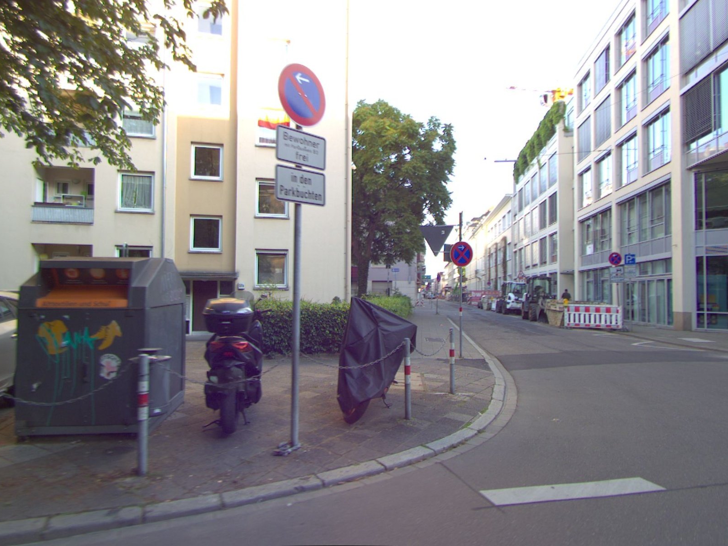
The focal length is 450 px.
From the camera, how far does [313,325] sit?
9948 mm

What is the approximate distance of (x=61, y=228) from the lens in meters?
15.8

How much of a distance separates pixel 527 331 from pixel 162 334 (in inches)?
570

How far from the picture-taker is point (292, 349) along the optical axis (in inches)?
390

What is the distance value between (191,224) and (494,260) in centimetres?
5570

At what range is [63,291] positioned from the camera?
4430mm

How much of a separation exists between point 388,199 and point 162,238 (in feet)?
40.5

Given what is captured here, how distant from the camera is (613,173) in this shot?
86.2ft

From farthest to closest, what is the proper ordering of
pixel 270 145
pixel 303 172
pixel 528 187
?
pixel 528 187, pixel 303 172, pixel 270 145

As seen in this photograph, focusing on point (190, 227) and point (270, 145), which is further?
point (190, 227)

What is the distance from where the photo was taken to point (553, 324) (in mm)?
20495

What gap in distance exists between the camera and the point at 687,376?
27.1ft

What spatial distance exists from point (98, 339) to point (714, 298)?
73.4ft

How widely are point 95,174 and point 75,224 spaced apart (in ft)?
6.31

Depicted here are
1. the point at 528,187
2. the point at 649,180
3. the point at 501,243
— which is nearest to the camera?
the point at 649,180

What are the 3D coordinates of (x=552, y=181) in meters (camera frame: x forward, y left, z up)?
(37.88, -15.45, 7.21)

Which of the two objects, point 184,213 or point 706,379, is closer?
point 706,379

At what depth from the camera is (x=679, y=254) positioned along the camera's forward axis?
19661 millimetres

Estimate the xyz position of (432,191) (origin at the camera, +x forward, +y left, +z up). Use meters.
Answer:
(26.35, -3.97, 4.54)

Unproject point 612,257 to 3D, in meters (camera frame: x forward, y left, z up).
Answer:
(21.35, -11.40, 0.69)

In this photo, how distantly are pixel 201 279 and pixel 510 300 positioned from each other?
2430cm

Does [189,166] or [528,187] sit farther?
[528,187]

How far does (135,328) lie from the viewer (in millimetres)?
4267
